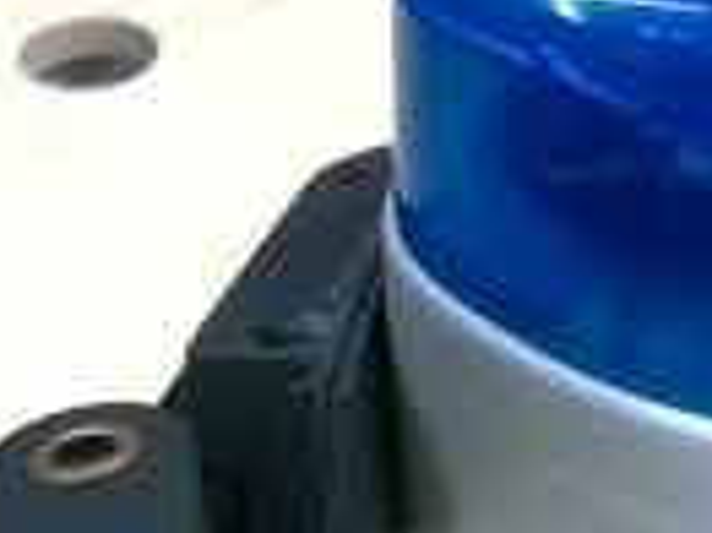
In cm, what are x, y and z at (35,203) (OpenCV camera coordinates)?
(-10.0, -2.2, 42.1)

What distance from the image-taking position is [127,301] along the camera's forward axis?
0.388m

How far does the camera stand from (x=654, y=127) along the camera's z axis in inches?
2.42

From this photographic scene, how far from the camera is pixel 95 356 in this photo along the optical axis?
0.373 metres

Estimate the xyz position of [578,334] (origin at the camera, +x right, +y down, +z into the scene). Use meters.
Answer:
(0.013, 0.004, 0.069)

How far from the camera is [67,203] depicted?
1.381 ft

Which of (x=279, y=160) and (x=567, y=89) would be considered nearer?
(x=567, y=89)

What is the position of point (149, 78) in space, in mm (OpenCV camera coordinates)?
(-74, -71, 471)

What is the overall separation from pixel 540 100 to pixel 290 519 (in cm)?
3.1

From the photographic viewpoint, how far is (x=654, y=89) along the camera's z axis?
0.061 m

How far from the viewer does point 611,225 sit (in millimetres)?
65

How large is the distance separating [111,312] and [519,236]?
1.069ft

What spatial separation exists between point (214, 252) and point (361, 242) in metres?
0.320

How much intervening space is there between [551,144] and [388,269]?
20 millimetres

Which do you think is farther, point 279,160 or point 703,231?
point 279,160

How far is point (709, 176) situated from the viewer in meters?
0.061

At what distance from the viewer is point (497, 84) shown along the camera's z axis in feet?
0.216

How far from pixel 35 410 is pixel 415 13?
0.306 metres

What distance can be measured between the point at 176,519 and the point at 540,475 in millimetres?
21

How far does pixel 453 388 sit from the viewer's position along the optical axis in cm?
7.7
